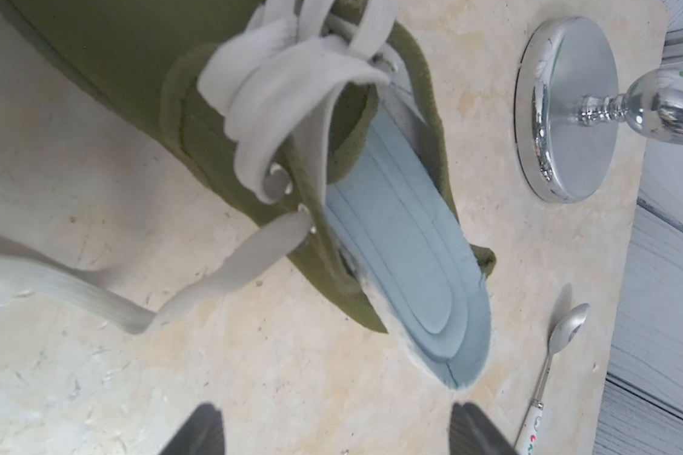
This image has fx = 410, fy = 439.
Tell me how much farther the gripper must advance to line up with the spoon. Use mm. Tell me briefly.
About 219 millimeters along the axis.
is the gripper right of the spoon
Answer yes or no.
No.
